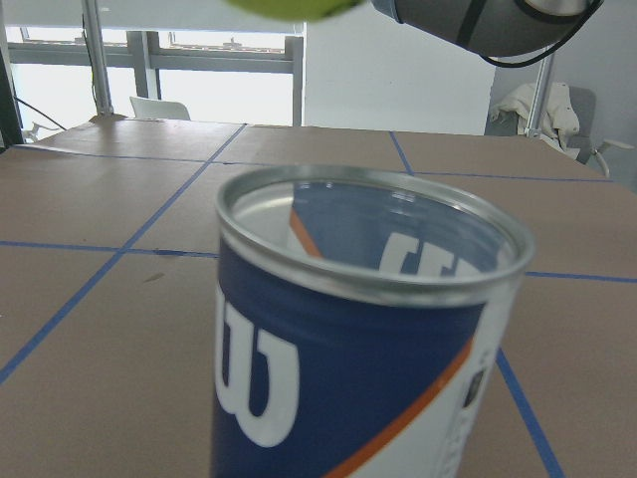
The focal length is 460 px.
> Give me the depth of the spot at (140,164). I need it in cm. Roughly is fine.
~87 centimetres.
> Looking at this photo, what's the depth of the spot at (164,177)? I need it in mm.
~811 millimetres.
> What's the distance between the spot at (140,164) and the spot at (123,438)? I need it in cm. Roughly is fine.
~66 centimetres.
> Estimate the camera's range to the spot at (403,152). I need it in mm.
~1060 millimetres.
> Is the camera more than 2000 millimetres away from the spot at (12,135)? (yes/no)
No.
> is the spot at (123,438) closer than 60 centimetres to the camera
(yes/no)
Yes.
